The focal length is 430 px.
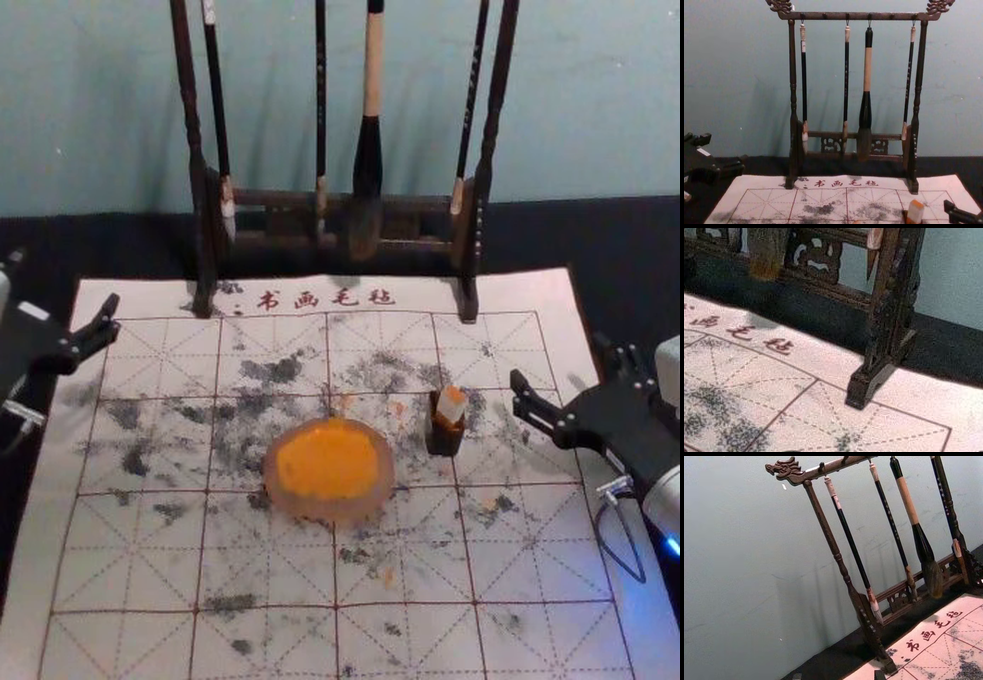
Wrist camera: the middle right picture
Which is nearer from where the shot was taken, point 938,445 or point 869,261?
point 938,445

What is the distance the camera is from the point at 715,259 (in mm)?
505

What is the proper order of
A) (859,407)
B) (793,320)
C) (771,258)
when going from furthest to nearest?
(793,320)
(771,258)
(859,407)

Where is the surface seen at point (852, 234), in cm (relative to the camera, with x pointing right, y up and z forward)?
(1.3, 7.4, 29.8)

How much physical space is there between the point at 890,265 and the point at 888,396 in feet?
0.30

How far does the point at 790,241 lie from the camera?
0.33 meters

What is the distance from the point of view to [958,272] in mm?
407

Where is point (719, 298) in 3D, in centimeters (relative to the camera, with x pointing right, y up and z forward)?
(-10.8, 4.0, 41.7)

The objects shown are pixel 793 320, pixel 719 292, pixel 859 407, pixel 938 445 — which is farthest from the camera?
pixel 719 292

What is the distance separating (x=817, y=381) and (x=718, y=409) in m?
0.07

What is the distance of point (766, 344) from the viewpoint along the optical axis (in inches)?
13.76

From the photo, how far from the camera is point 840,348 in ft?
1.17

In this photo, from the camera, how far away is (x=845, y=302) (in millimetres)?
319

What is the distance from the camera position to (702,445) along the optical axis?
250 millimetres

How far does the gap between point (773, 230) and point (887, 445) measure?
0.17 metres

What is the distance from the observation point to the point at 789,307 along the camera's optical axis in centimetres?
41.4

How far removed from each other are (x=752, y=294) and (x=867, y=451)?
9.15 inches

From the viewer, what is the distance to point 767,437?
0.26 metres

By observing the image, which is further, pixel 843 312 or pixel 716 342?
pixel 843 312

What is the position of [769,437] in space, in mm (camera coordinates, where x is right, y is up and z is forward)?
(-38, -58, 259)

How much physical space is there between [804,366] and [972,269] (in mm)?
193

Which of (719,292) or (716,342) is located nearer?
(716,342)

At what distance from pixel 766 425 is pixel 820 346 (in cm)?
10.5
